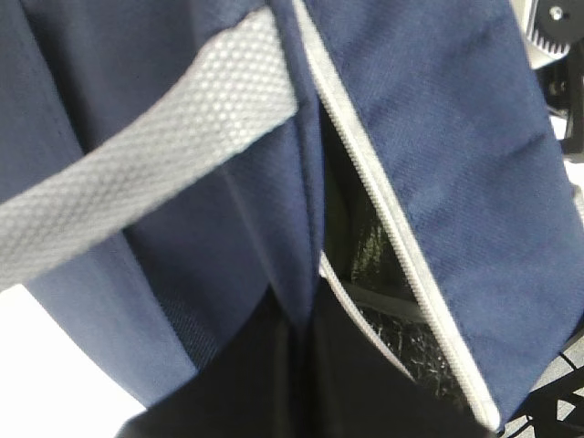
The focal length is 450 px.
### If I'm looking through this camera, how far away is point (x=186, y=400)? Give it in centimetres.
6.3 cm

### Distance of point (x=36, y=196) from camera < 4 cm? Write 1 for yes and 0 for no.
0

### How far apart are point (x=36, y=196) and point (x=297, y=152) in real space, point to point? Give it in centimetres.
5.3 cm

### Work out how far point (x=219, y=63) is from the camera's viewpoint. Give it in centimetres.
8.7 cm

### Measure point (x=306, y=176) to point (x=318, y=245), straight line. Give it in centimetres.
1.6 cm

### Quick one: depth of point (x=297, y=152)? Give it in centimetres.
9.7 cm

